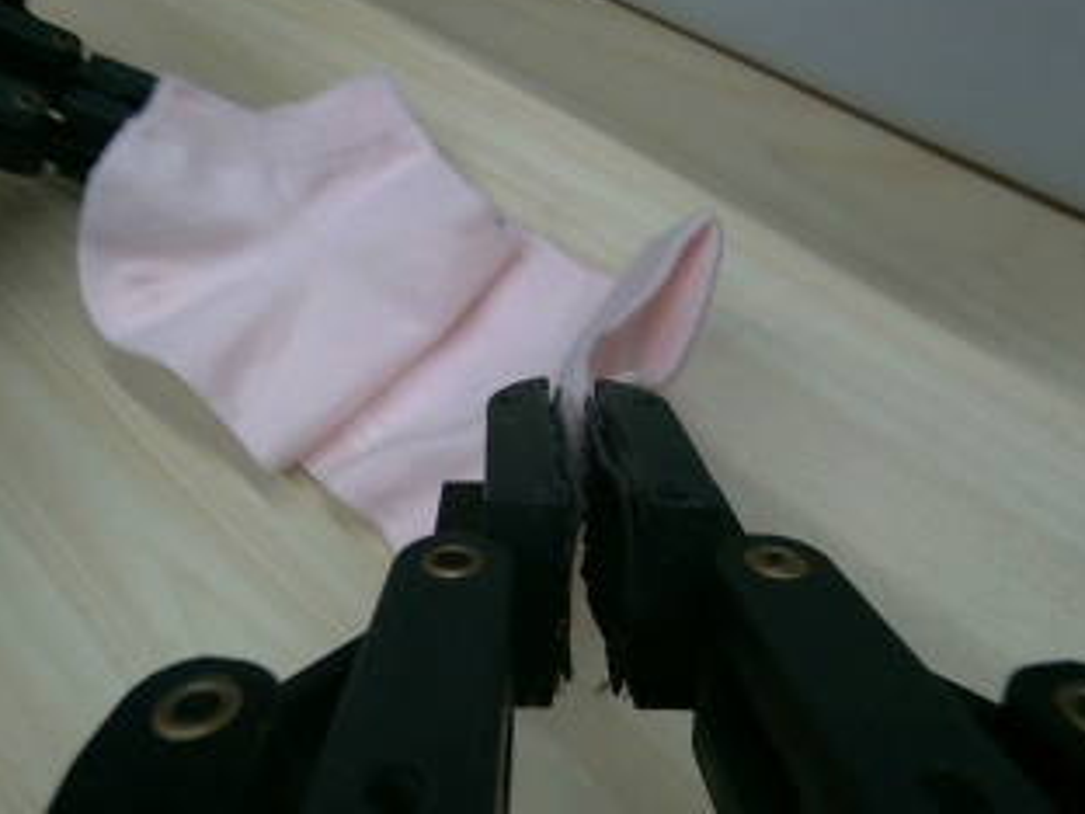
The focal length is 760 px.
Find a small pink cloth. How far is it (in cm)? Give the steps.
Pixel: (304, 266)
Edges: (304, 464), (437, 150)
Size in the image = √((437 − 304)² + (464 − 150)²) = 341 px
Physical size ≈ 8.6 cm
Distance from the camera = focal length × physical size ÷ size in the image = 760 × 8.6 ÷ 341 = 19.2 cm
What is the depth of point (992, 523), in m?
0.151
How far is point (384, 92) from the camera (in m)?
0.201
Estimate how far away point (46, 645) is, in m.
0.171
